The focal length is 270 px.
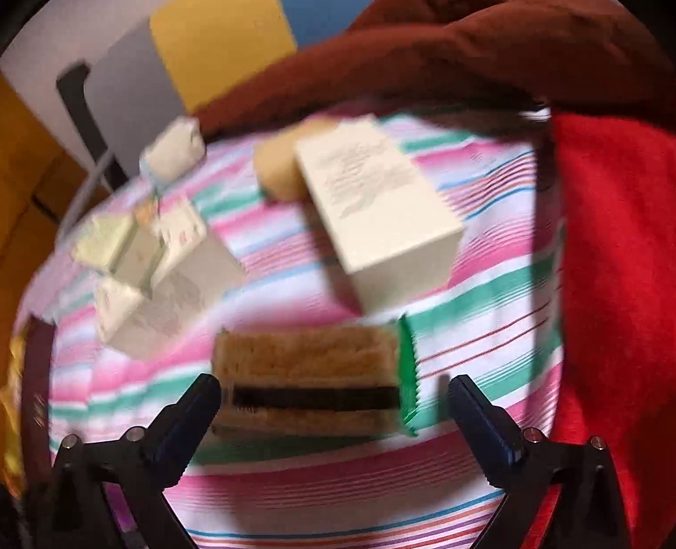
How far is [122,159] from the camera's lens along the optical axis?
723mm

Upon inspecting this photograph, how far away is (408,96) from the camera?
210 millimetres

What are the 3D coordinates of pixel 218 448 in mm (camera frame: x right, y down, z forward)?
(-69, 98, 121)

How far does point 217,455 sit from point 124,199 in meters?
0.385

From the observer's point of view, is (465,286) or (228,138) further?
(228,138)

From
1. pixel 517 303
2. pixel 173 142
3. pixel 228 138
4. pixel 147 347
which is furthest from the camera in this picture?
pixel 228 138

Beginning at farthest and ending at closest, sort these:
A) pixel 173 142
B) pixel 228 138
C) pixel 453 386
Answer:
pixel 228 138
pixel 173 142
pixel 453 386

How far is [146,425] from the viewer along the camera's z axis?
0.432 feet

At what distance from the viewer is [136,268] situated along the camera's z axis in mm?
117

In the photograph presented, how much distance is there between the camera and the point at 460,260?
14.4 cm

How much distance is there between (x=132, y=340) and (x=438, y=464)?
194 millimetres

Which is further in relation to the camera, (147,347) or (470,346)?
(147,347)

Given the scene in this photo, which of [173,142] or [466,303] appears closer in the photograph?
[466,303]

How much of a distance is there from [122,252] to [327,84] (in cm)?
19.4

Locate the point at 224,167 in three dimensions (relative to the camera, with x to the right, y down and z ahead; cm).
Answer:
(-11.5, -11.2, 24.6)

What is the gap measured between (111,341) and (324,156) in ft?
0.570

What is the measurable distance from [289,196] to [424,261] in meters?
0.117

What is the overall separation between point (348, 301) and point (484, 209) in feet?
0.341

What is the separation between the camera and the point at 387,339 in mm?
116

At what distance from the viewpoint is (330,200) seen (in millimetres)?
123

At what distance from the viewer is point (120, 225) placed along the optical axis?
112mm

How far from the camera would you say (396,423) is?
0.098m

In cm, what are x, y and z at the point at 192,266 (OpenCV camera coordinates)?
(-8.7, -0.6, 14.6)
